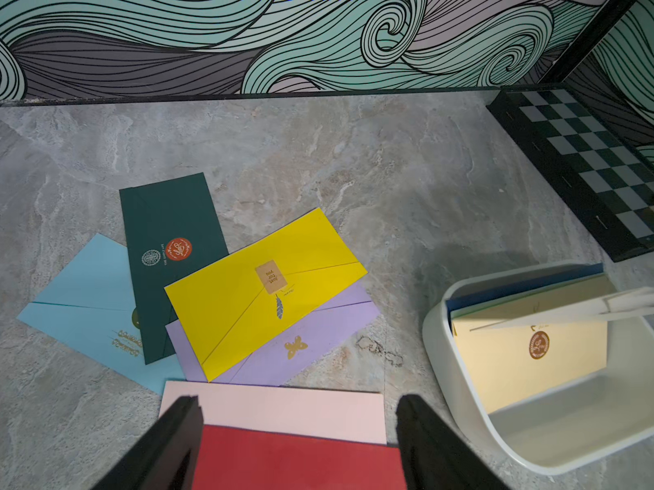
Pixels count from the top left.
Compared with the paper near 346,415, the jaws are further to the left in the image.
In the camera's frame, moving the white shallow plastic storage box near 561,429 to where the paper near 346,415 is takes 9.2 inches to the left, 0.9 inches up and 0.7 inches back.
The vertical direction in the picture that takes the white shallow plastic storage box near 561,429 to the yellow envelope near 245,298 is up.
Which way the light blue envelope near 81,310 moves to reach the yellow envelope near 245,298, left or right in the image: right.
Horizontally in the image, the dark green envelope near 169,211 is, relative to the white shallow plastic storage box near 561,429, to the left.
